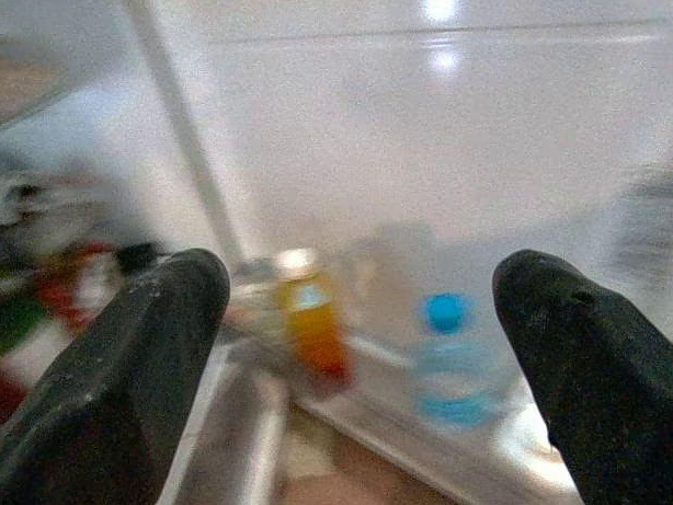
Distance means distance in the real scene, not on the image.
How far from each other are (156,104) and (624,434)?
22.71 inches

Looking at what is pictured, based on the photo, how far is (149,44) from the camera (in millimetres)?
494

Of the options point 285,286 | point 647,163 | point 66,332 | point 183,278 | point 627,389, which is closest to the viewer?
point 627,389

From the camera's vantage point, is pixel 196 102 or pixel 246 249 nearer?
pixel 196 102

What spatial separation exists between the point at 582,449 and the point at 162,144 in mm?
587

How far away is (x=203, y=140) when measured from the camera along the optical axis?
550 mm

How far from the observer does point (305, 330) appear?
450 millimetres

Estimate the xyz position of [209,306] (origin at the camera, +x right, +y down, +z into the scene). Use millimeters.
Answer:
(-26, 11, 94)

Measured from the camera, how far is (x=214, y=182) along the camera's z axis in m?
0.584

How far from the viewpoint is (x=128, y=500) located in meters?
0.064

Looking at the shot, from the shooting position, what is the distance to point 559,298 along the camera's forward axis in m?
0.078

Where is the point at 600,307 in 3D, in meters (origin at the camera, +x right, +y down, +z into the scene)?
(0.042, 0.009, 0.072)

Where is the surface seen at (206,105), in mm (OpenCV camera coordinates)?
(-150, -169, 518)

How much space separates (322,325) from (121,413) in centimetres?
39.6

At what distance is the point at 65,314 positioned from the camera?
0.541m

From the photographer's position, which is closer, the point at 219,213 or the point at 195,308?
the point at 195,308

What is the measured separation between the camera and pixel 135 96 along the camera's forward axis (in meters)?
0.537

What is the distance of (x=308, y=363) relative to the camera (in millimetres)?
487

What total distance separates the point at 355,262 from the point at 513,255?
44.9 centimetres

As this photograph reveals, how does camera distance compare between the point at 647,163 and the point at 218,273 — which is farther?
the point at 647,163

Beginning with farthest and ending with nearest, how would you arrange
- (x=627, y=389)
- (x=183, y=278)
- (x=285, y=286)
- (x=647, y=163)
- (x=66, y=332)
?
(x=66, y=332)
(x=285, y=286)
(x=647, y=163)
(x=183, y=278)
(x=627, y=389)

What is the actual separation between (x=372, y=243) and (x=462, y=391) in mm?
207

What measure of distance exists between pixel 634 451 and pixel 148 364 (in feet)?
0.227
